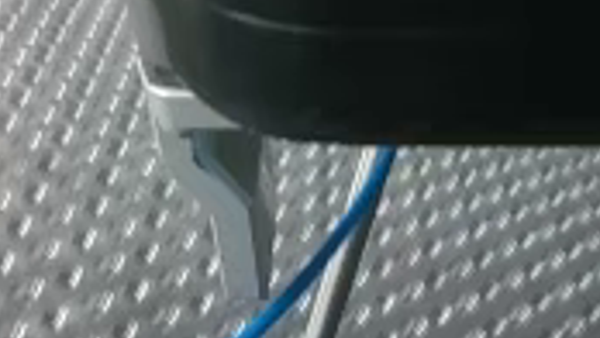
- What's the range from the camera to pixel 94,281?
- ~12.8 inches
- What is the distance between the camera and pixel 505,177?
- ~17.7 inches
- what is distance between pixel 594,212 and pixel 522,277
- ~3.0 inches
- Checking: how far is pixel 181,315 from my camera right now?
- ~12.6 inches
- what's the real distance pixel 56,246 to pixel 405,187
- ~5.8 inches
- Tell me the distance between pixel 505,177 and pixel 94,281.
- ~7.9 inches
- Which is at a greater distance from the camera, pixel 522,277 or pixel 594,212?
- pixel 594,212
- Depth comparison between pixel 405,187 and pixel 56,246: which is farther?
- pixel 405,187
